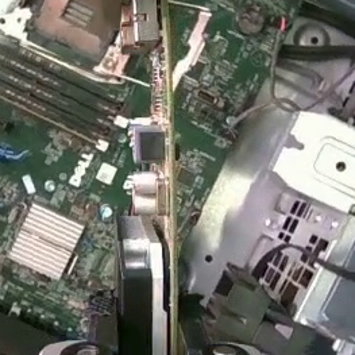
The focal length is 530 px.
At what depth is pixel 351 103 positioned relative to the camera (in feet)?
1.104

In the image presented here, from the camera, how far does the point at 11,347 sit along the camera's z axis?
0.321 meters

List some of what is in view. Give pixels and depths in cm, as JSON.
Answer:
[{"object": "gpu", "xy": [144, 271], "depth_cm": 13.8}]

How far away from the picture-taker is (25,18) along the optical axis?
36.4cm

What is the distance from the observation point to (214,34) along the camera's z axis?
0.391 meters

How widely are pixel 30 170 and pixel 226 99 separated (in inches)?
6.01

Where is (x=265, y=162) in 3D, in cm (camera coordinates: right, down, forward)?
(6.6, -1.2, 41.8)

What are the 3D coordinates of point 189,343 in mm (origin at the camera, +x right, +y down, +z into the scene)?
(3, 39, 126)

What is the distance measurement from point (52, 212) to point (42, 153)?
1.73 inches

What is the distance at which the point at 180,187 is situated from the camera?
0.396 metres

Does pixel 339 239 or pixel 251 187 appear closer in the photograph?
pixel 339 239

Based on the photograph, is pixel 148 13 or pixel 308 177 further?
pixel 308 177

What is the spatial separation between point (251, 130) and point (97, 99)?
11.9 cm

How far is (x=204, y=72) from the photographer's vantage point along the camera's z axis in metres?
0.392

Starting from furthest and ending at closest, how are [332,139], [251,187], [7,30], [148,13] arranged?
[251,187] → [7,30] → [332,139] → [148,13]

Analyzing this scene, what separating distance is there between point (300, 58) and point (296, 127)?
115 mm

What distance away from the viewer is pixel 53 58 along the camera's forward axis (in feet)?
1.225

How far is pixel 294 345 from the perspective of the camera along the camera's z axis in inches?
12.96
